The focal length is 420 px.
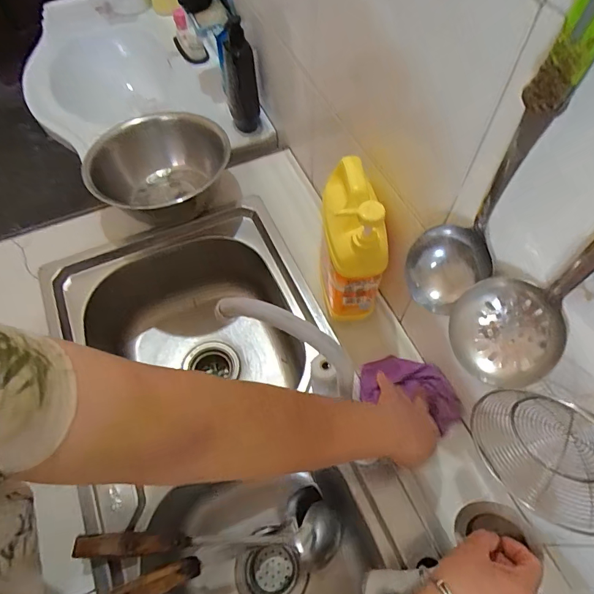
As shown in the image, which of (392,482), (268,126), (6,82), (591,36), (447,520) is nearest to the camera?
(591,36)

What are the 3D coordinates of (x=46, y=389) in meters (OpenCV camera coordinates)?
(-0.146, 0.054, 0.245)

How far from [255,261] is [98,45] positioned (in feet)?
2.756

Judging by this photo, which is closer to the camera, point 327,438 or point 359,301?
point 327,438

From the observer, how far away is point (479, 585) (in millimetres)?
363

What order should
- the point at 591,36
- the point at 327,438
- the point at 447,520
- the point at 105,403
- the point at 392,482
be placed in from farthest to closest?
the point at 392,482 → the point at 447,520 → the point at 327,438 → the point at 105,403 → the point at 591,36

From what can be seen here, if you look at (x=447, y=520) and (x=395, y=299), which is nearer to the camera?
(x=447, y=520)

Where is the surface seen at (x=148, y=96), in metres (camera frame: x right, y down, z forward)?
(-0.426, -0.575, 1.205)

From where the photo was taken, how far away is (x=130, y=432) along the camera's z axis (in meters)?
0.275

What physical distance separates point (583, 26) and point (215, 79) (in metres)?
1.016

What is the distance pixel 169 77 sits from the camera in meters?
1.140

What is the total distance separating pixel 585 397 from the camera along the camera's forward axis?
0.356 m

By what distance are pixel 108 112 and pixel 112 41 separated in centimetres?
23.0

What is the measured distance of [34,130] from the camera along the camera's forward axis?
75.66 inches

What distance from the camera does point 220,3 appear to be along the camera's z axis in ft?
2.865

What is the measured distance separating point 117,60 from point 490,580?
1.364 metres

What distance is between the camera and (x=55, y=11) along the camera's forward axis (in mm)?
1128

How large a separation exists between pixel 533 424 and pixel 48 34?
146.2 centimetres

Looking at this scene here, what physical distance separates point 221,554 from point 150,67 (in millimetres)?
1171

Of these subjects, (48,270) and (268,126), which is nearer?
(48,270)

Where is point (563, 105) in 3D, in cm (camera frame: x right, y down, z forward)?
(16.4, -11.8, 25.8)

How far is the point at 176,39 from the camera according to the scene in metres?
1.061

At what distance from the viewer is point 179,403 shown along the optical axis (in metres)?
0.293
